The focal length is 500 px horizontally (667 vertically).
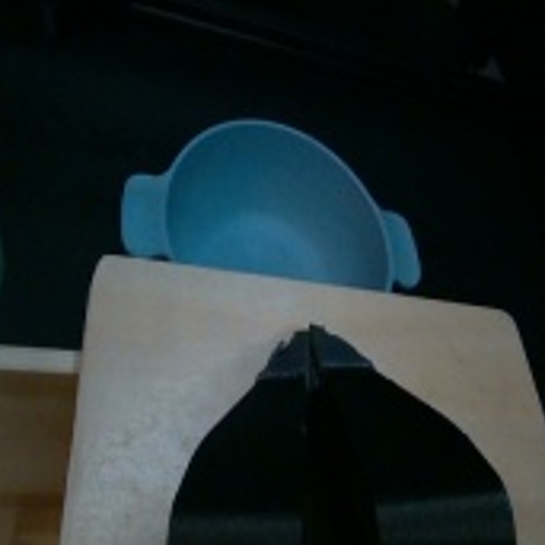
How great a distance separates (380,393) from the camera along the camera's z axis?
0.10m

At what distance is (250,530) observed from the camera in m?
0.07

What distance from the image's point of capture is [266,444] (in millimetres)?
87

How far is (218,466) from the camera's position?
0.08 m

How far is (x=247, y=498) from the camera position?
0.243 feet

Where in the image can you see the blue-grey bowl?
[259, 202]

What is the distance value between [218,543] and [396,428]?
37 millimetres

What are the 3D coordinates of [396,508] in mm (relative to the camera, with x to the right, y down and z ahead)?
(18, 26, 71)

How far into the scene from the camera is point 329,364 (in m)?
0.12

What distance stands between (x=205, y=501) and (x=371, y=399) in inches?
1.58

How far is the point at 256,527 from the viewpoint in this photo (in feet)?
0.23

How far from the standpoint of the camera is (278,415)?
96 mm

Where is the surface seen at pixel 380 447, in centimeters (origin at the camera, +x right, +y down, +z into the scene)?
(1.9, 2.3, 8.4)
